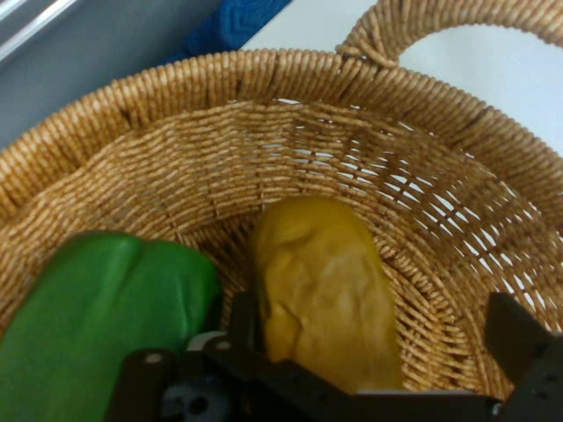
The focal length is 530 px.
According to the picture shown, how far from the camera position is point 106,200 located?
0.689 ft

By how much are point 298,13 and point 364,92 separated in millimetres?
103

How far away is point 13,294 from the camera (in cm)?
19.5

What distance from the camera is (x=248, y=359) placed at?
123 mm

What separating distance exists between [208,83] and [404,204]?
104mm

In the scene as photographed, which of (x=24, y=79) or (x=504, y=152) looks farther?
(x=24, y=79)

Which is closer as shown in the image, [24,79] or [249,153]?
[249,153]

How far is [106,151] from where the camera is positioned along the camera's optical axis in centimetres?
19.4

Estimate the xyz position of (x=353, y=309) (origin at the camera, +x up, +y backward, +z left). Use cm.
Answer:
(-3.1, -16.7, -2.2)

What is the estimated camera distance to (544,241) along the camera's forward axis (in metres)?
0.208

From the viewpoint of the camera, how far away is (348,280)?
0.171m

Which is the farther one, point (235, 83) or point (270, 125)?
point (270, 125)

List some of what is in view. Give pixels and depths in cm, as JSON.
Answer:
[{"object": "yellow pepper", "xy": [325, 291], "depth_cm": 16.8}, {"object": "green pepper", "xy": [106, 326], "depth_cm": 16.6}]

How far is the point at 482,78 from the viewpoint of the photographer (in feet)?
0.930

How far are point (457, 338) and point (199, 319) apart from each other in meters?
0.126

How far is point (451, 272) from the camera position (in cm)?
24.1

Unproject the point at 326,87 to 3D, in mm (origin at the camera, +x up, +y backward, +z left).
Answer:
(46, -197, -17)

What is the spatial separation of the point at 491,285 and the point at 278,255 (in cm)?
10.9
